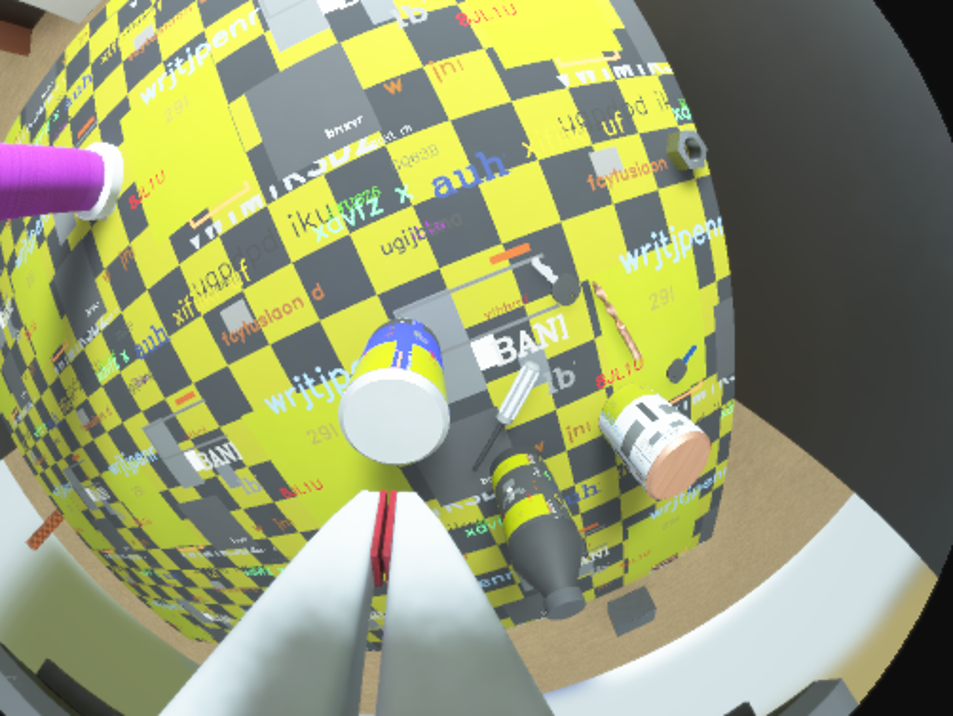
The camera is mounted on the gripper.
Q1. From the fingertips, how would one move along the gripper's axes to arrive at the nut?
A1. Right 27.8 cm, up 19.3 cm, forward 20.4 cm

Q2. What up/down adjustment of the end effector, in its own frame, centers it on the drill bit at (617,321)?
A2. Up 1.0 cm

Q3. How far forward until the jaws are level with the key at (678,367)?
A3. 22.3 cm

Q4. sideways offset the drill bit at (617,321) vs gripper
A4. Right 19.2 cm

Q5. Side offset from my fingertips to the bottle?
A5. Right 9.9 cm

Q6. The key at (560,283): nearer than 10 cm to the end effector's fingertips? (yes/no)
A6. No

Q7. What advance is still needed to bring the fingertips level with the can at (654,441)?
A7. 13.7 cm

